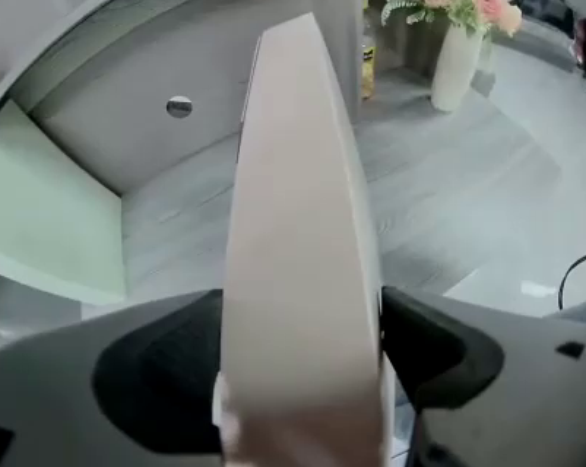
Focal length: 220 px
- How far from the camera would you say point (124,242) is in inches?
= 15.7
- What is the distance between the camera and point (189,91) in inches?
= 12.5
- What depth does the camera see point (225,16) at in inches?
= 9.0
